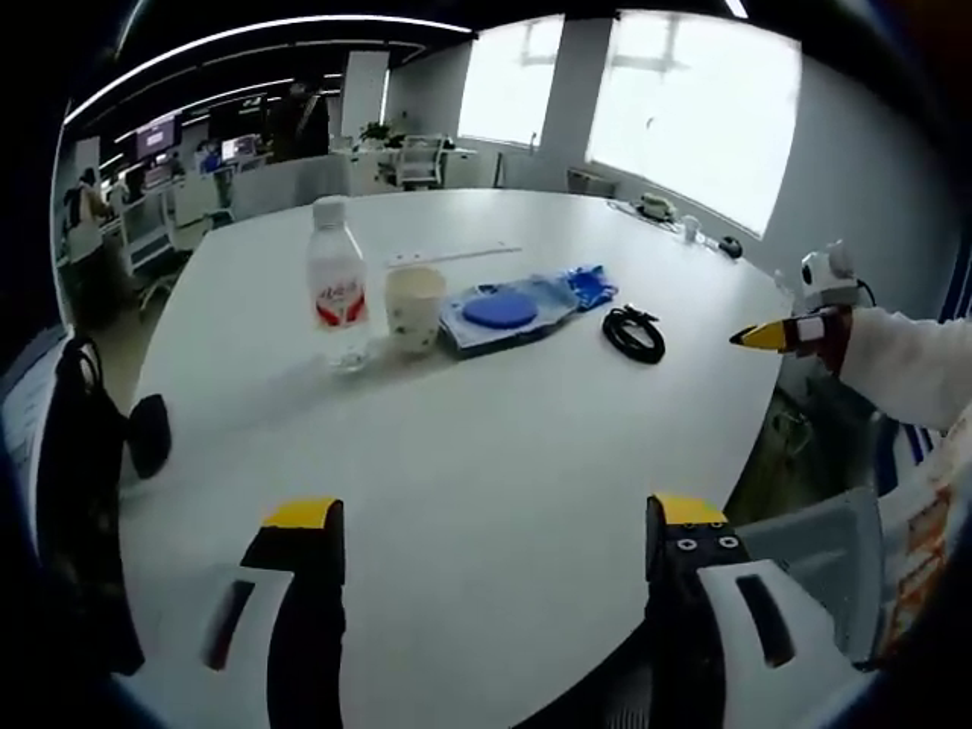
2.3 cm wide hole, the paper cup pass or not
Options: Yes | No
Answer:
No
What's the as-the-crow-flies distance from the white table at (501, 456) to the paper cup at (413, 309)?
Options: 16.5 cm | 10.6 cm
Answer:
16.5 cm
